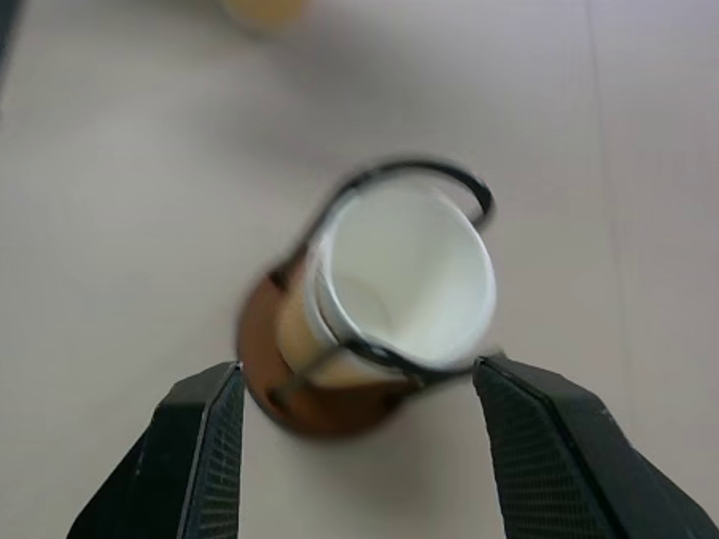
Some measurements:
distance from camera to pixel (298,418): 309 mm.
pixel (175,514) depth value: 62 mm.
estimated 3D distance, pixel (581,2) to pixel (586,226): 201 mm.
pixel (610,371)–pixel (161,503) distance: 393 mm.
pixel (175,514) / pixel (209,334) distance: 259 mm.
